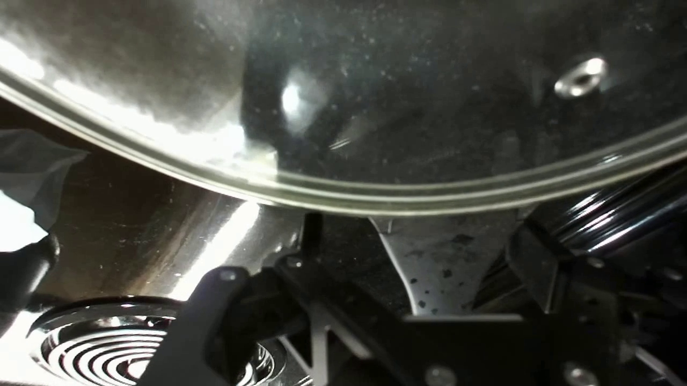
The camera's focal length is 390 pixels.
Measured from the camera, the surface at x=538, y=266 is 13.8 cm away.
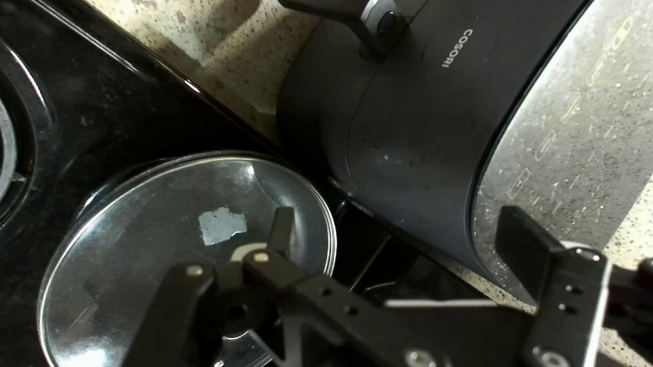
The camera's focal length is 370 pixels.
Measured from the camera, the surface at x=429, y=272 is 43.4 cm away.
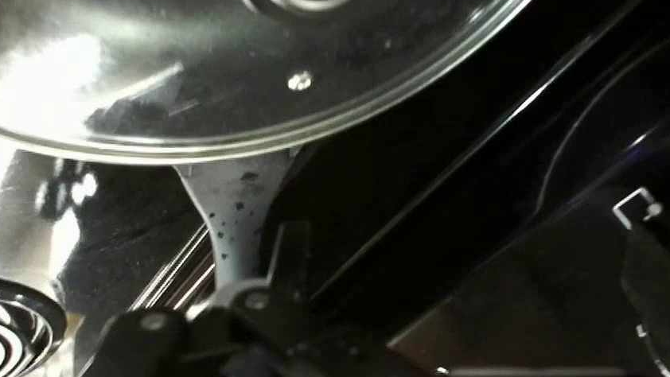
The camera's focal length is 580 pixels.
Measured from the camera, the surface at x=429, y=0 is 25.3 cm away.
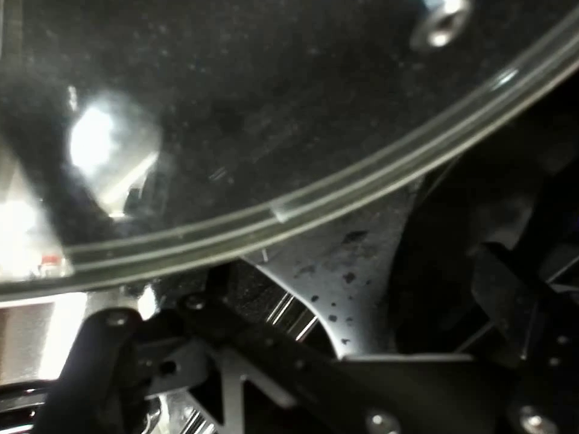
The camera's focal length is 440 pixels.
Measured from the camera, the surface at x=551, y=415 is 7.3 cm away.
